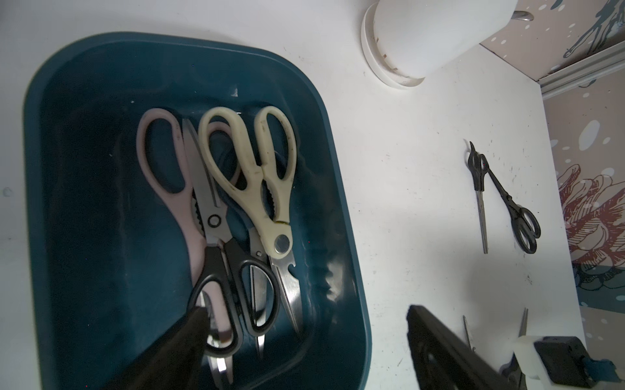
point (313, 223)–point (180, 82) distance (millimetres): 145
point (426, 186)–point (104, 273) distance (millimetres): 344
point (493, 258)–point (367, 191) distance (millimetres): 261
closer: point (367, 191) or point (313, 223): point (313, 223)
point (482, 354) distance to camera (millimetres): 302
